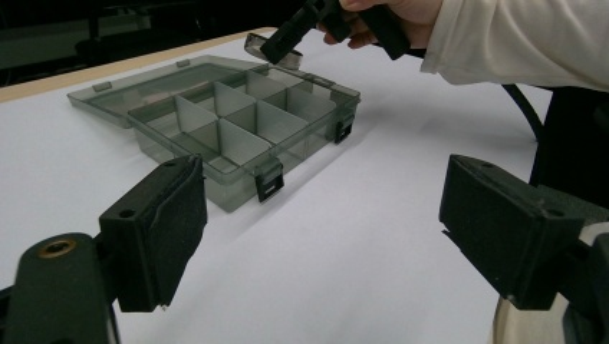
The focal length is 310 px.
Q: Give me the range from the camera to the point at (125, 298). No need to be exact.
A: approx. 7 centimetres
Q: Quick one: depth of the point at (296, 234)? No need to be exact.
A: approx. 23 centimetres
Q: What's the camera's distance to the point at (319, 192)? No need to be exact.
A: approx. 27 centimetres
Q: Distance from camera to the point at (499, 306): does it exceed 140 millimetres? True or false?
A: true
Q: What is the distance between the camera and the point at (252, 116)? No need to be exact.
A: approx. 31 centimetres
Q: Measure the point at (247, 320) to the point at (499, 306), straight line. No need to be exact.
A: approx. 16 centimetres
